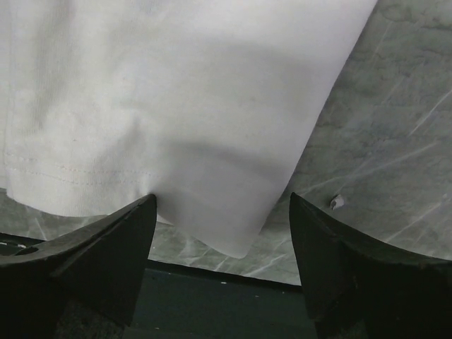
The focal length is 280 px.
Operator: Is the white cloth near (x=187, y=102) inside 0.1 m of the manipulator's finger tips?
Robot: yes
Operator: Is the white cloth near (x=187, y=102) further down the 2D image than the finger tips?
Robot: no
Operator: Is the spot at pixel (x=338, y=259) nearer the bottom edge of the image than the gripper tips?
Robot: yes
